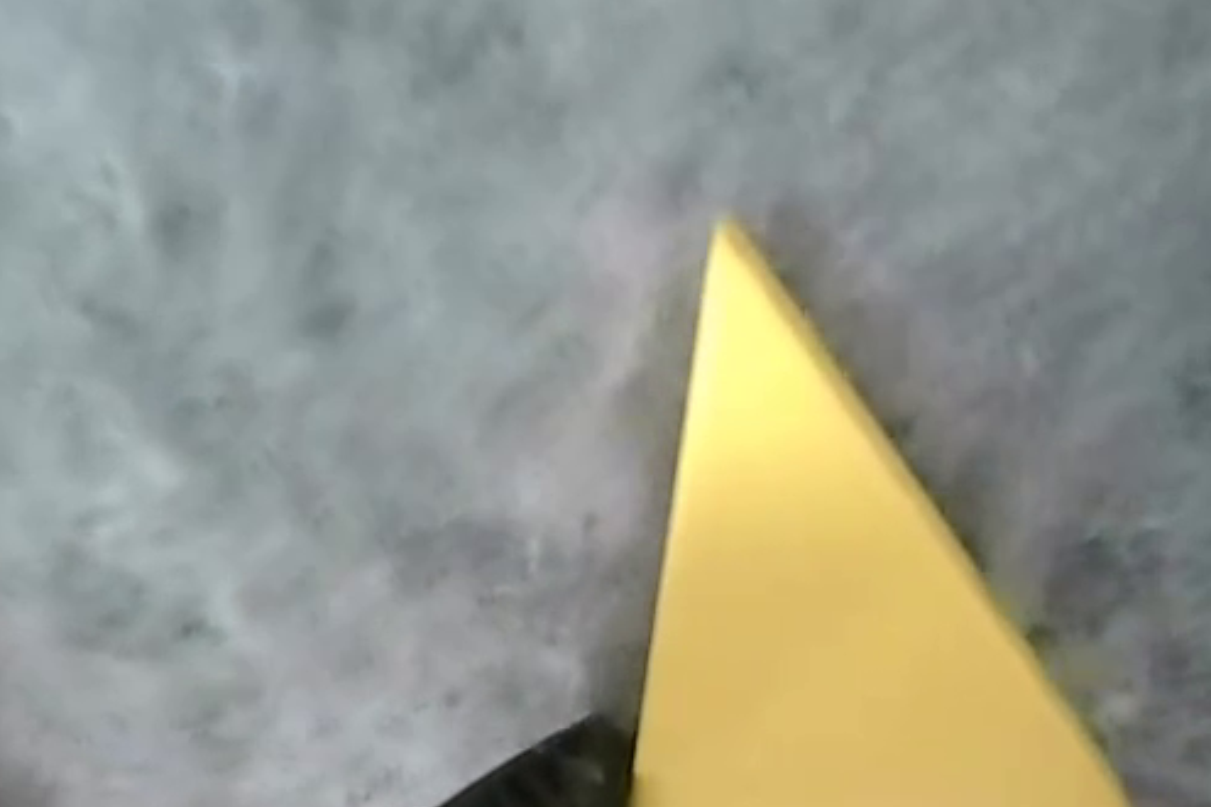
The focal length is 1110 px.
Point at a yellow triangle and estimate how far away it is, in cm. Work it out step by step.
Pixel: (835, 695)
Endpoints: (652, 638), (1061, 696)
Size in pixels = √((1061 - 652)² + (696 - 638)²) = 413 px
Actual size ≈ 3.8 cm
Distance from the camera = focal length · actual size / size in pixels = 1110 · 3.8 / 413 = 10.2 cm
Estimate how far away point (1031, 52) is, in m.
0.084
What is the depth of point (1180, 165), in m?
0.087
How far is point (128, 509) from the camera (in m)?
0.106
